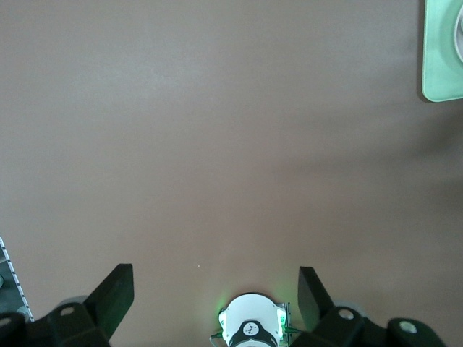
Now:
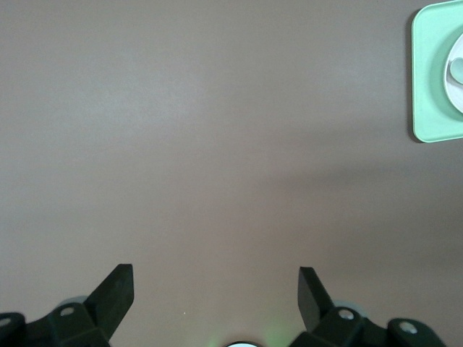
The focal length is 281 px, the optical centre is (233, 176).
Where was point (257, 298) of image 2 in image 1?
[267, 253]
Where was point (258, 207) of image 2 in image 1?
[269, 166]
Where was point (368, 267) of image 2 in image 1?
[373, 224]
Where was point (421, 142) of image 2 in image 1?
[430, 101]
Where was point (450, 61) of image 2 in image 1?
out of view
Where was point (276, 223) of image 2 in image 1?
[286, 181]
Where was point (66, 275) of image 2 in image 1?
[90, 231]
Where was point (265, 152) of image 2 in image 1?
[275, 112]
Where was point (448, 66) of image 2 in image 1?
[459, 23]
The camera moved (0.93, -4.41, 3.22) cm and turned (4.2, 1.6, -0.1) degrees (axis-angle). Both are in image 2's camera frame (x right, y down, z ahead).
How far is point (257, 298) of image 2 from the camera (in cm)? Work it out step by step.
Same point in image 1: (267, 253)
Lens distortion: small
Corrected for the turn = (267, 253) rotated by (-4.2, -1.6, 0.1) degrees = (260, 275)
Parallax in y = 275 - 298 = -23 px
Pixels from centre = 275 - 176 = 99 px
Depth = (focal length * move down - pixels from centre * move ahead) / parallax = (281 * (-4.41) - 99 * 3.22) / (-23) = (-1239.21 - 318.78) / (-23) = -1557.99 / (-23) = 67.7 cm
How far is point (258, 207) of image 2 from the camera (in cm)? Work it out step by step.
Same point in image 1: (269, 166)
Lens distortion: small
Corrected for the turn = (269, 166) rotated by (-4.2, -1.6, 0.1) degrees = (261, 187)
Parallax in y = 187 - 207 = -20 px
Pixels from centre = 187 - 176 = 11 px
Depth = (focal length * move down - pixels from centre * move ahead) / parallax = (281 * (-4.41) - 11 * 3.22) / (-20) = (-1239.21 - 35.42) / (-20) = -1274.63 / (-20) = 63.7 cm
